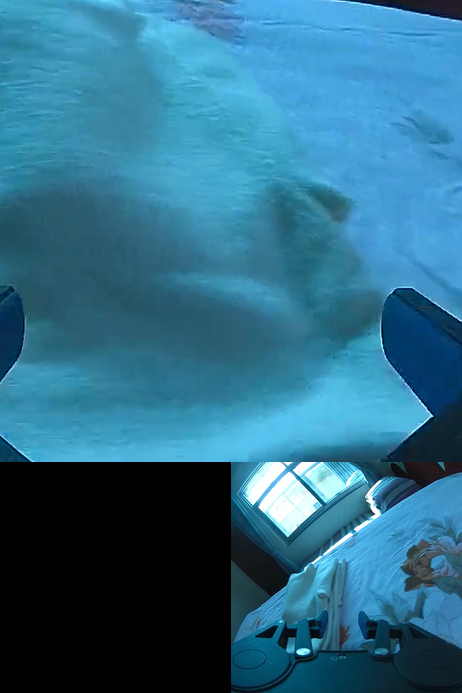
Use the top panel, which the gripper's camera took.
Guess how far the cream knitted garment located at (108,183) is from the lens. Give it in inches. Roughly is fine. roughly 9 inches
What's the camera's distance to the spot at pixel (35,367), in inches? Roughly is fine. roughly 8 inches
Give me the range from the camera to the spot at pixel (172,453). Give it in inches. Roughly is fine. roughly 8 inches
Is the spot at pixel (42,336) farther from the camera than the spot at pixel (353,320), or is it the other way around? the spot at pixel (353,320)
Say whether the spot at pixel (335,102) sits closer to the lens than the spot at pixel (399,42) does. yes
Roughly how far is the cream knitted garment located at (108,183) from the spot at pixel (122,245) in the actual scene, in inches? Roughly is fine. roughly 1 inch
